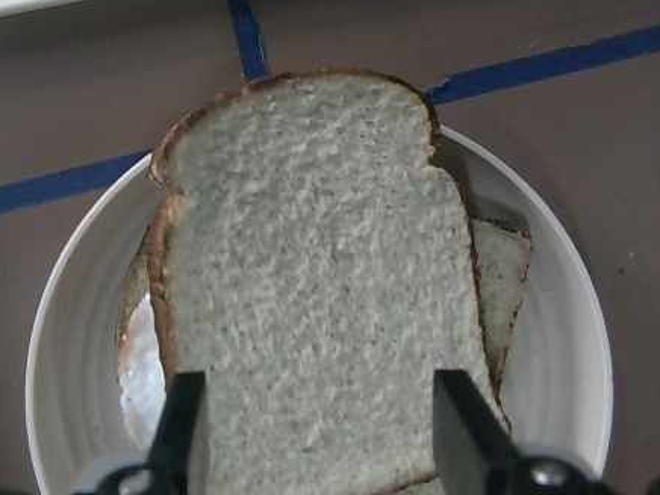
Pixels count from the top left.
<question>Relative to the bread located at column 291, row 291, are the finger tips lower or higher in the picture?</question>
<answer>Lower.</answer>
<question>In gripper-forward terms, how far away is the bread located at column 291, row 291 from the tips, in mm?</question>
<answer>59</answer>
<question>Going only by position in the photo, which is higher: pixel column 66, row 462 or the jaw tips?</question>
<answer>The jaw tips.</answer>
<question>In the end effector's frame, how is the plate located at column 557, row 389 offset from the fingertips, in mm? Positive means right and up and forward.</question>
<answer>+93, -37, +90</answer>
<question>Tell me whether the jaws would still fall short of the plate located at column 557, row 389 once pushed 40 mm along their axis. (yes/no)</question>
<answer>Yes.</answer>
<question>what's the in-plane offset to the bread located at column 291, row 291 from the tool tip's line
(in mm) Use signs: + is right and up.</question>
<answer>-4, +9</answer>
